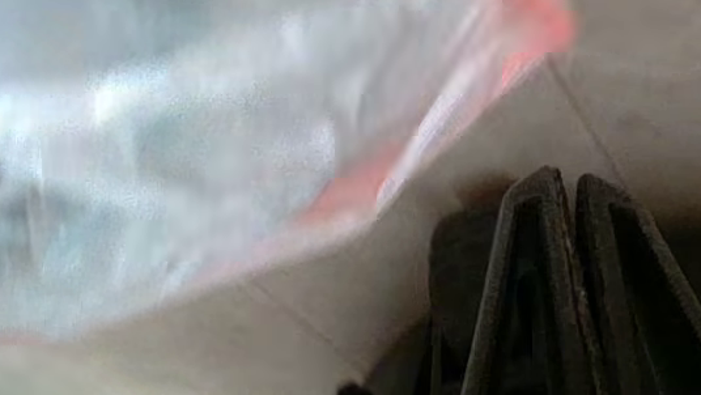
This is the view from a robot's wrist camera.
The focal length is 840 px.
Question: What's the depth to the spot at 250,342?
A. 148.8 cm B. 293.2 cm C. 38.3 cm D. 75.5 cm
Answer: D. 75.5 cm

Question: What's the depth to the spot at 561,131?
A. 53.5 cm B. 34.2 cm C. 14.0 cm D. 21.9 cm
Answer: A. 53.5 cm

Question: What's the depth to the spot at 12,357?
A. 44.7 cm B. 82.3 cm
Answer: B. 82.3 cm

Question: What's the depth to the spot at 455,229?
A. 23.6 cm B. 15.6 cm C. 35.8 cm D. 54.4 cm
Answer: D. 54.4 cm

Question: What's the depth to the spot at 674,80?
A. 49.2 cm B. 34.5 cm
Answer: A. 49.2 cm

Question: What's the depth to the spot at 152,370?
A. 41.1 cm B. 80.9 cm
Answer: B. 80.9 cm

